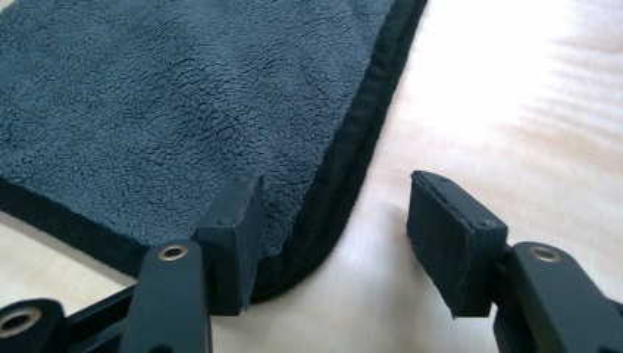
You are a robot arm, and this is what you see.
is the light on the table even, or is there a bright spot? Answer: there's a bright, washed-out glare on the table toward the upper right.
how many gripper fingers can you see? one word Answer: two
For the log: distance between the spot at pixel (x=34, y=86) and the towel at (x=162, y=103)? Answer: It comes to 65 mm.
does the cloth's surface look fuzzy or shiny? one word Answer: fuzzy
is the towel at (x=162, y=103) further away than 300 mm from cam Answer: No.
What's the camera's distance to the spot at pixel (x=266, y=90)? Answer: Around 129 mm.
